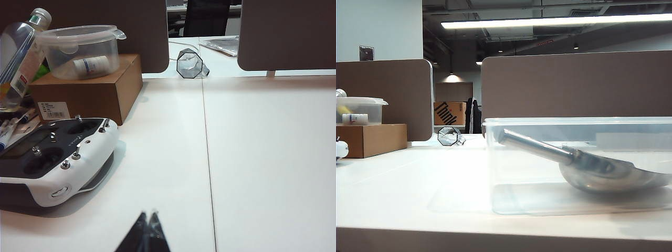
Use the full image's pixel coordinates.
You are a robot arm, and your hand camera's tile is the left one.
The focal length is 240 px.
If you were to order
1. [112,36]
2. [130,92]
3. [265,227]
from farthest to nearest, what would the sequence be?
[130,92], [112,36], [265,227]

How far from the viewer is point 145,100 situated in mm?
604

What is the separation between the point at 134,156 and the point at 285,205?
23.4 cm

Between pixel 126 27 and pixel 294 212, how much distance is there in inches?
22.66

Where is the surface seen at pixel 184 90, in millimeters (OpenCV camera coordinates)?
(33, -101, 658)

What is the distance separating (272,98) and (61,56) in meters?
0.478

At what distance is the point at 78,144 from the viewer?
303 millimetres

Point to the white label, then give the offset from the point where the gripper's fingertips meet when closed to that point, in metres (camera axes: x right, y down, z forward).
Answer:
(54, 109), offset (-0.234, -0.072, 0.398)

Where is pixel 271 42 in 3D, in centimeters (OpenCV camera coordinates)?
(26.9, -23.0, 65.0)

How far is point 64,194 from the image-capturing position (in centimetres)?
28.9

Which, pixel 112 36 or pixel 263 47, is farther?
pixel 263 47

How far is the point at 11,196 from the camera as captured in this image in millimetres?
287

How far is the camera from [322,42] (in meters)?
0.636

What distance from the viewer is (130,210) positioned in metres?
0.304

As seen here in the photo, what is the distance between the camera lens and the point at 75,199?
32.4 centimetres

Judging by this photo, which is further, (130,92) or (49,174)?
(130,92)

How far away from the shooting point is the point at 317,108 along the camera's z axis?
0.527m

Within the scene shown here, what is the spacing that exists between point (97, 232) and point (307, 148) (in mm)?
344
